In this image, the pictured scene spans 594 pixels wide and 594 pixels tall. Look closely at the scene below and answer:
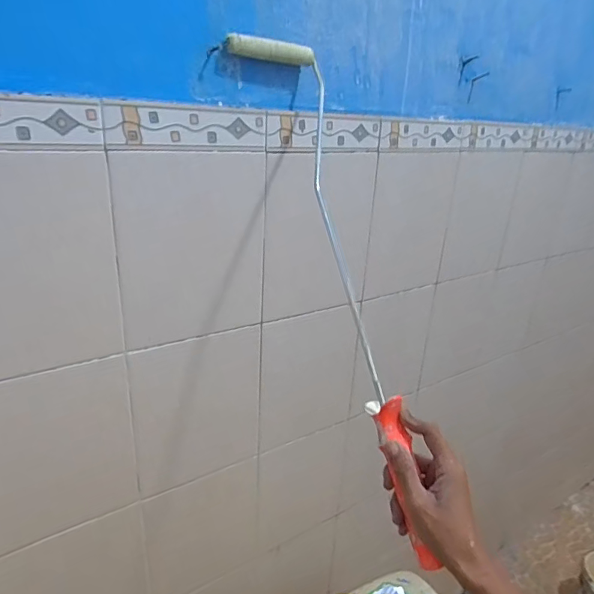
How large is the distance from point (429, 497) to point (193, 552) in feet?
1.841

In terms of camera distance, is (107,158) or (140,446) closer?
(107,158)

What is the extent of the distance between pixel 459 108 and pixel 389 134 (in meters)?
0.185

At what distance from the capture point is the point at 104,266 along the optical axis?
54.7cm

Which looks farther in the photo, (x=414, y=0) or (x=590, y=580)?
(x=590, y=580)

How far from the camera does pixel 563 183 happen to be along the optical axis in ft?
3.880

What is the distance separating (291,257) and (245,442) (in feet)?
1.056

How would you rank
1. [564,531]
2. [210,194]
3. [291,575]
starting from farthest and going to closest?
[564,531] > [291,575] > [210,194]

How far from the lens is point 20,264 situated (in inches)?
19.84

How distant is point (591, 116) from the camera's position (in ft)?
3.394

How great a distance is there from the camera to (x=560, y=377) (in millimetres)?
2021

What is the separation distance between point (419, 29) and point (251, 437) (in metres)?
0.697

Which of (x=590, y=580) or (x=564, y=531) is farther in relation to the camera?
(x=564, y=531)

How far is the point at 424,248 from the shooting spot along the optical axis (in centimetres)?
89.4

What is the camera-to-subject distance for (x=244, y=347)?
692mm

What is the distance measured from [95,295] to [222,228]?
0.594 feet

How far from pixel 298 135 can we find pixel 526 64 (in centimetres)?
55.3

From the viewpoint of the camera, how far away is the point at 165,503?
2.375ft

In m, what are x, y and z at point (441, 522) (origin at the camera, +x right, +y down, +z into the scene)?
(0.127, 0.198, 0.403)

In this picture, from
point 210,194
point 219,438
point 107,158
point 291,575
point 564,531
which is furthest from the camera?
point 564,531

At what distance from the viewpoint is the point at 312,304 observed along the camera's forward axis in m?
0.710

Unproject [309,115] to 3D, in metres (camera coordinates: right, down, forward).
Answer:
(0.017, -0.246, 0.620)

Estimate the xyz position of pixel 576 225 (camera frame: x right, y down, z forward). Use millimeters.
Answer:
(960, -244, 1571)
